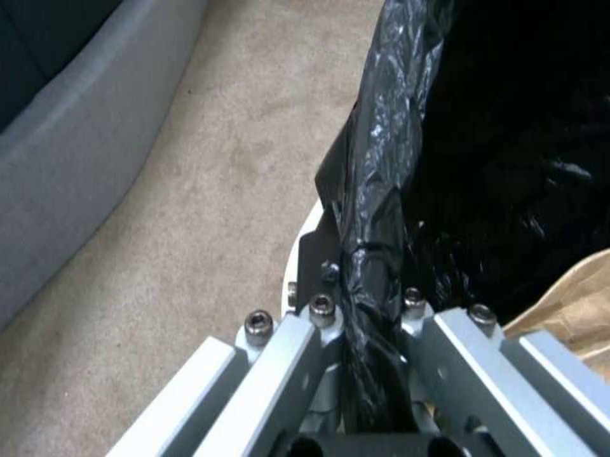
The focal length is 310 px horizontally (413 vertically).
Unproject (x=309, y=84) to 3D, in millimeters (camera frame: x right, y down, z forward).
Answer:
(12, -269, 721)

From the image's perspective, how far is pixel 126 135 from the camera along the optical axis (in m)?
0.535

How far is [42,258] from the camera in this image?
456mm

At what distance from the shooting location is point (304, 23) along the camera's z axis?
85.2cm

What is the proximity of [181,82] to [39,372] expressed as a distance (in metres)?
0.519

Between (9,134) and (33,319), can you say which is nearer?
(9,134)

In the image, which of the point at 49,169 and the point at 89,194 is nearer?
the point at 49,169

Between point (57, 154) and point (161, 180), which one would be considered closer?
point (57, 154)

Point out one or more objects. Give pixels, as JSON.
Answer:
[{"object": "white bin", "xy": [291, 269]}]

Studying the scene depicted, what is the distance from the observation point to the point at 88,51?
457 mm

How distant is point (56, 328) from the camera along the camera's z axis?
0.451m

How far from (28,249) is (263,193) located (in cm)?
35.5

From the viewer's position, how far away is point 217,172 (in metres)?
0.590

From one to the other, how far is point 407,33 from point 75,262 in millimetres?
584

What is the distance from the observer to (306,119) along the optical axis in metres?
0.663

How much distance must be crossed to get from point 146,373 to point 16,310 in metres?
0.223

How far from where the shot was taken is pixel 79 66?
1.450ft

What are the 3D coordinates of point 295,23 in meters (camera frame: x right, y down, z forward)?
(-0.024, -0.448, 0.852)
